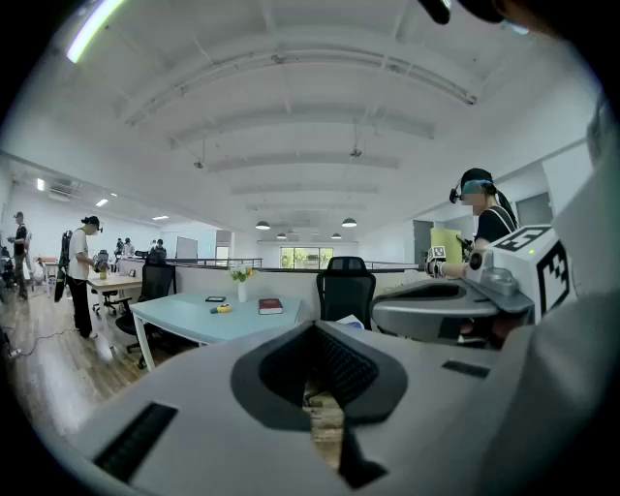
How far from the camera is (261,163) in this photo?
351.1cm

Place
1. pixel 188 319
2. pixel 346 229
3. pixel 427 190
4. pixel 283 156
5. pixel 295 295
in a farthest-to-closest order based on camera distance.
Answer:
pixel 346 229, pixel 283 156, pixel 427 190, pixel 295 295, pixel 188 319

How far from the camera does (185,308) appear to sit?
809mm

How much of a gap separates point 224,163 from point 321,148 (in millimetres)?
2744

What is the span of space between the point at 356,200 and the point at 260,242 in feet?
16.211

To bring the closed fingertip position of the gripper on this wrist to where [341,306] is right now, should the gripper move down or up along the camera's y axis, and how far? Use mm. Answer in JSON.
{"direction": "down", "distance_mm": 436}

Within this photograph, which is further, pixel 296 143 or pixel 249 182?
pixel 249 182

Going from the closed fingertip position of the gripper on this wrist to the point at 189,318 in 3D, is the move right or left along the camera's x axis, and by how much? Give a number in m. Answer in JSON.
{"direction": "left", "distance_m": 0.753}

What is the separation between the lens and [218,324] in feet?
2.275

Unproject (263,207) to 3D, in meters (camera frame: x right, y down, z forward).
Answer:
(-2.004, -1.729, 5.785)

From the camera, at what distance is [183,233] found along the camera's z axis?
4607 mm

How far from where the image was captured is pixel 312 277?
1.381 metres

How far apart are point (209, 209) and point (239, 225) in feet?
5.783

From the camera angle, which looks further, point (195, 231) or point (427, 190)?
point (195, 231)

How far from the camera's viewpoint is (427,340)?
8.3cm

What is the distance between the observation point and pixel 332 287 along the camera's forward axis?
1.253m

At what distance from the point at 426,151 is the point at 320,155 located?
256.9 centimetres

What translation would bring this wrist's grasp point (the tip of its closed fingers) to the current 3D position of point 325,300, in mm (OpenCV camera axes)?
(120, 394, 1111)

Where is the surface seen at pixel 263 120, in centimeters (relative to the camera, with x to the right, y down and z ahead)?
(-85.9, -234.7, 207.8)

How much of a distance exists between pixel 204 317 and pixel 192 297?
511 millimetres

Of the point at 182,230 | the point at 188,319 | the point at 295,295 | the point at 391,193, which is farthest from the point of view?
the point at 182,230

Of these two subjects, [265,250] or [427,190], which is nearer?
[427,190]

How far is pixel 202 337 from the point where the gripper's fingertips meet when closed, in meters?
0.799

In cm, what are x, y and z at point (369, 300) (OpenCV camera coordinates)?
(49.5, 43.8, 115.3)

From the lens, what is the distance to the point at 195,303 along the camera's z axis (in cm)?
93.3

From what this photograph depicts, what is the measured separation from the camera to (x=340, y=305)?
1.187 m

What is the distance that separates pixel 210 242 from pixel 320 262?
4.780m
